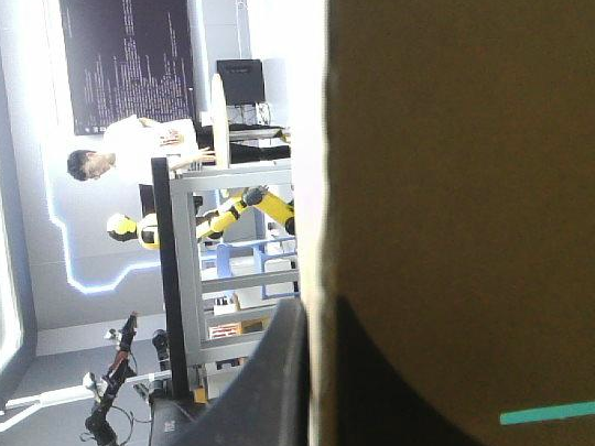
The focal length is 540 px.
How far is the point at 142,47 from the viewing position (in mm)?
4414

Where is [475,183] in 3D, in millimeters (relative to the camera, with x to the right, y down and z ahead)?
(32, -7, 97)

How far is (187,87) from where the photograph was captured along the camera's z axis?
14.923 feet

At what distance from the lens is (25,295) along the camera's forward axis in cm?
491.7

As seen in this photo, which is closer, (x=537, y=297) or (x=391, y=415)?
(x=391, y=415)

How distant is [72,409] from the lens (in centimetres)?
419.9

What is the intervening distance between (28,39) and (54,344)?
2702mm

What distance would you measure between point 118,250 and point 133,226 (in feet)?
7.148

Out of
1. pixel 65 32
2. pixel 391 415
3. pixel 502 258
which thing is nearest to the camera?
pixel 391 415

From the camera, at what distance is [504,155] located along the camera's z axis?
0.314 feet

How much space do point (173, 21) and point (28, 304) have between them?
2.789 meters

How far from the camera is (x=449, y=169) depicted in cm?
9.6

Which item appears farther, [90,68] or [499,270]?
[90,68]

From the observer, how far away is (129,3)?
4.317 m

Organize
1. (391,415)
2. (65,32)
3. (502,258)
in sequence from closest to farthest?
(391,415) → (502,258) → (65,32)

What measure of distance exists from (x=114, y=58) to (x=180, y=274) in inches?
133.92

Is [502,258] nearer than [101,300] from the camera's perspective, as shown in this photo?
Yes

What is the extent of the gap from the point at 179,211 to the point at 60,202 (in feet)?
12.182

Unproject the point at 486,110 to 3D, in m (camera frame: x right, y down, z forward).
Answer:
(0.033, -0.019, 0.093)

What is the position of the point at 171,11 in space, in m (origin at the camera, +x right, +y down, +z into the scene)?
(-1.020, -1.716, 4.373)

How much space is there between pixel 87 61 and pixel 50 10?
0.490m

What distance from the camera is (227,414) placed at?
77 mm

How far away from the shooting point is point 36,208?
481.8 centimetres
